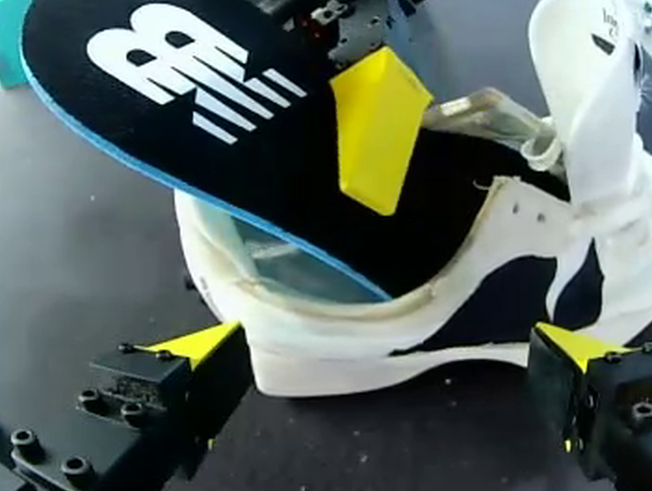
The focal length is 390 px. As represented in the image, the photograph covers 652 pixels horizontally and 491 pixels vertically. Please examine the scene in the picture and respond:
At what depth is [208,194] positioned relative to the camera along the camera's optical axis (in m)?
0.077

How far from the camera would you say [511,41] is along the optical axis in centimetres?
35.0

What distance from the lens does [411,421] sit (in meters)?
0.185

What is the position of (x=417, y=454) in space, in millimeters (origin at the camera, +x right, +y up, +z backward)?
(41, -107, -175)

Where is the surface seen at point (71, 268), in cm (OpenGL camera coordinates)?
(-19.3, -2.6, -25.2)

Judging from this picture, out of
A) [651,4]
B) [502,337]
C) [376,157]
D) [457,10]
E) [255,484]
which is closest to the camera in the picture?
[376,157]

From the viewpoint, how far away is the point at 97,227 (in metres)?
0.270

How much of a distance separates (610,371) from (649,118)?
1.187ft

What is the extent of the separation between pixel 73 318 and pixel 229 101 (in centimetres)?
23.3

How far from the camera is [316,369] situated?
0.175m

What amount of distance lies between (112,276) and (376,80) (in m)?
0.233

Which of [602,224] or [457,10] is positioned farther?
[457,10]

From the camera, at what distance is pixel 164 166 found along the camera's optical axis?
7.0cm

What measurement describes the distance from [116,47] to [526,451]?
22.8 centimetres

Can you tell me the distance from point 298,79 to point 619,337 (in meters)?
0.197

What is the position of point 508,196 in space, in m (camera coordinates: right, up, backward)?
(0.057, 0.014, -0.114)

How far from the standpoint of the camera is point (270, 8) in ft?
0.468

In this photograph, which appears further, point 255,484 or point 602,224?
point 255,484

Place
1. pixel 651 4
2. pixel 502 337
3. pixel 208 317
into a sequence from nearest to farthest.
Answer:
1. pixel 502 337
2. pixel 208 317
3. pixel 651 4

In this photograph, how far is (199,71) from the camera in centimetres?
7.6

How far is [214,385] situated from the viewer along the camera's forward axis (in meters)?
0.092

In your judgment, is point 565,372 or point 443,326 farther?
point 443,326

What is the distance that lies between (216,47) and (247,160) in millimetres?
28
